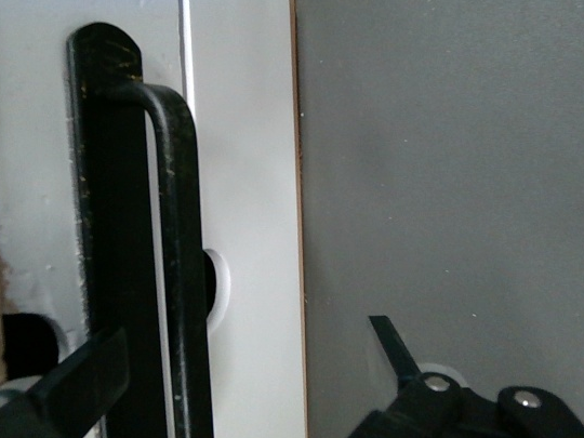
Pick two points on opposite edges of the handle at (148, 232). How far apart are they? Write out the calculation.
Real span ≈ 3.9 cm
Edge pixels: (81, 236), (200, 229)
Span in pixels = √((200 − 81)² + (236 − 229)²) = 119 px
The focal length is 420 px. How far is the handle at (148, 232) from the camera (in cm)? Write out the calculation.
Depth = focal length × real span ÷ span in pixels = 420 × 3.9 ÷ 119 = 13.8 cm
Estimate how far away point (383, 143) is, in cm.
25.9
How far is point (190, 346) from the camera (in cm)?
13.5
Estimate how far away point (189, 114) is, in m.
0.137
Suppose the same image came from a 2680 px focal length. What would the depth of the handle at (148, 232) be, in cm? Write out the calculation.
Depth = focal length × real span ÷ span in pixels = 2680 × 3.9 ÷ 119 = 87.8 cm
